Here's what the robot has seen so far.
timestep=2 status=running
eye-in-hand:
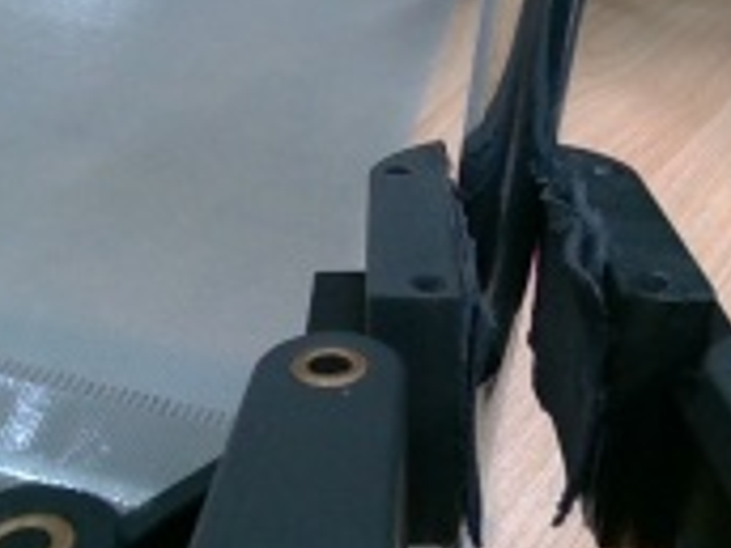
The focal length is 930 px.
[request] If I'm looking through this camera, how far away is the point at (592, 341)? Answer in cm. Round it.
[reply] roughly 8 centimetres
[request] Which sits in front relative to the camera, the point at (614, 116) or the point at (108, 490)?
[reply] the point at (108, 490)
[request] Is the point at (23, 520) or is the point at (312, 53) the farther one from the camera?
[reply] the point at (312, 53)
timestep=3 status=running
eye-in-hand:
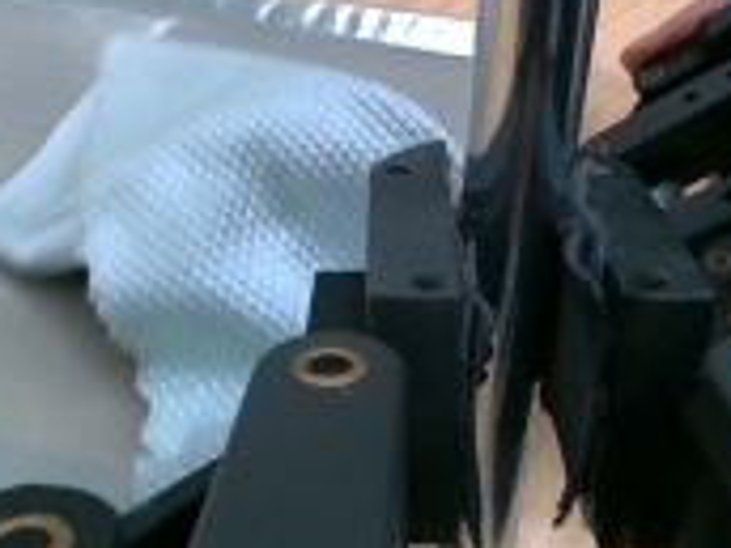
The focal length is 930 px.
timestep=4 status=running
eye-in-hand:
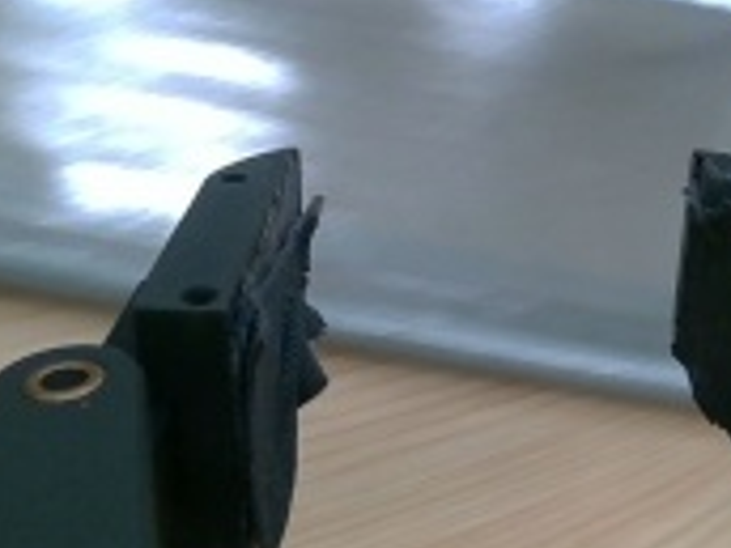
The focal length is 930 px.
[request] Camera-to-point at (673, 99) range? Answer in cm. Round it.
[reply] roughly 33 centimetres
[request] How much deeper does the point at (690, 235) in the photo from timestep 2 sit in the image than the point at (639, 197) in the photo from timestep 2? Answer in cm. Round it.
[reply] roughly 14 centimetres
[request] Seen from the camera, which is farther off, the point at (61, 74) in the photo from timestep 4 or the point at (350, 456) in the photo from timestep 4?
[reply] the point at (61, 74) in the photo from timestep 4
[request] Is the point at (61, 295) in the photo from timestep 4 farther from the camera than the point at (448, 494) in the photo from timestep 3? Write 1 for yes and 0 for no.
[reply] 1
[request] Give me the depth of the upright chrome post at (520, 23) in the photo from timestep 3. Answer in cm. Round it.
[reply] roughly 8 centimetres
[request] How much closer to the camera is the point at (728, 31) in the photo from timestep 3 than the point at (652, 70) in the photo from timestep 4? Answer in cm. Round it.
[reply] 16 centimetres
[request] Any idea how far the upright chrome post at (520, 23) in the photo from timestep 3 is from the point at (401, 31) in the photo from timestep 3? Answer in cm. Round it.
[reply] roughly 29 centimetres
